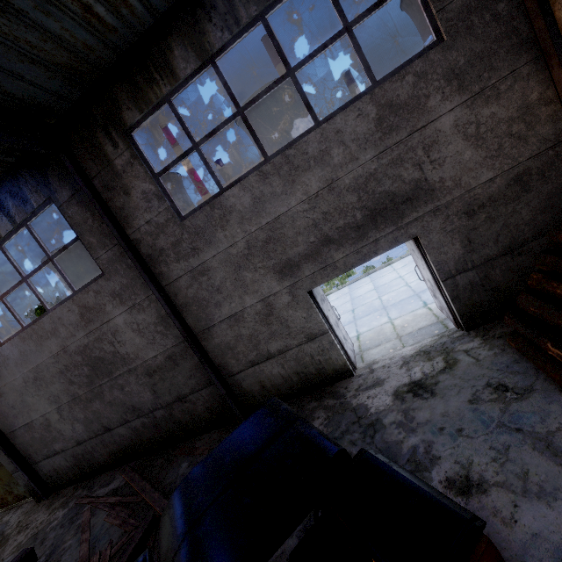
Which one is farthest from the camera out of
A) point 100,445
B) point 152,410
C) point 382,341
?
point 100,445

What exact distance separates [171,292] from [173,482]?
426 centimetres

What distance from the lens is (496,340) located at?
16.3ft

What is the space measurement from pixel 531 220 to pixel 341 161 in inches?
136

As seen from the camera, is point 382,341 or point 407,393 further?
point 382,341

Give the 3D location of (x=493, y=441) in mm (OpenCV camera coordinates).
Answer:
(2658, 2001, 3508)

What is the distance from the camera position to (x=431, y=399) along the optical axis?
15.0 ft

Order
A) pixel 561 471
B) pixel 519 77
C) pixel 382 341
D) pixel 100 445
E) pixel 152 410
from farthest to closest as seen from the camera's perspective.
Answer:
pixel 100 445, pixel 152 410, pixel 382 341, pixel 519 77, pixel 561 471

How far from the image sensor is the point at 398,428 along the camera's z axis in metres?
4.42

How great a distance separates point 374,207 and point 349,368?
3459mm

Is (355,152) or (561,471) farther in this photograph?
(355,152)

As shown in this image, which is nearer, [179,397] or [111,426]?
[179,397]

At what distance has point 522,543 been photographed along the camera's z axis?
2.59 meters

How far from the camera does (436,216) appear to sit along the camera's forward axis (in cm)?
511

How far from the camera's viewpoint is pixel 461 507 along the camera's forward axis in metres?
2.05

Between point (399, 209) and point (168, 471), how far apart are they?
25.9 ft

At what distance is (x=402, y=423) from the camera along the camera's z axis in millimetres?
4461

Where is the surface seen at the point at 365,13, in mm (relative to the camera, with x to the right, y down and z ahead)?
(1368, -4315, 4535)

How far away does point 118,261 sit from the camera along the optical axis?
6516mm

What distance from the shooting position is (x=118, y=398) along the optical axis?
25.2 ft

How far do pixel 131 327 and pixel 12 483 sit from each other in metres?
8.92

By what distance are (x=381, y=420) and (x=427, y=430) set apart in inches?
30.9

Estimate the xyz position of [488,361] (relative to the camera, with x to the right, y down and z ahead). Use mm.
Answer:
(3438, 1330, 4652)
